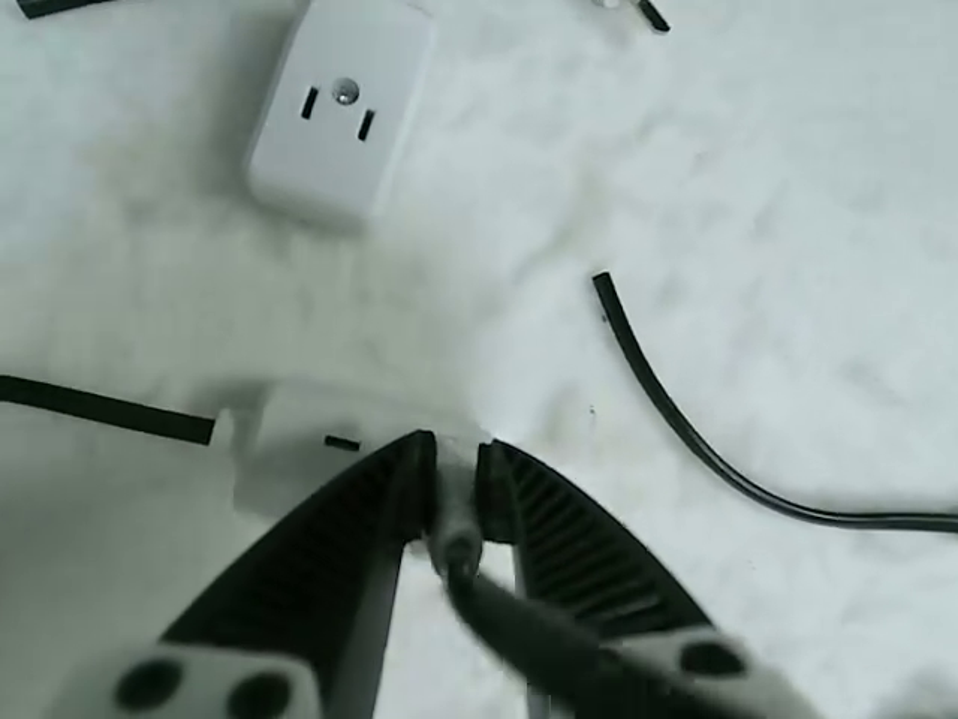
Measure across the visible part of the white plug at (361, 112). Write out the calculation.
Physical span ≈ 2.8 cm
Endpoints: (273, 83), (409, 128)
Apparent span = sqrt((409 - 273)^2 + (128 - 83)^2) = 143 px
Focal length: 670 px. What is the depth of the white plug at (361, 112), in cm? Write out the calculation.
Distance = focal length * physical span / apparent span = 670 * 2.8 / 143 = 13.1 cm
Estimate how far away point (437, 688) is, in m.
0.14
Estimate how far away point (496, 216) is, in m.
0.15
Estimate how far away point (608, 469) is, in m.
0.15
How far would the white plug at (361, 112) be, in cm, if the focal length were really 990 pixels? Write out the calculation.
Distance = focal length * physical span / apparent span = 990 * 2.8 / 143 = 19.4 cm
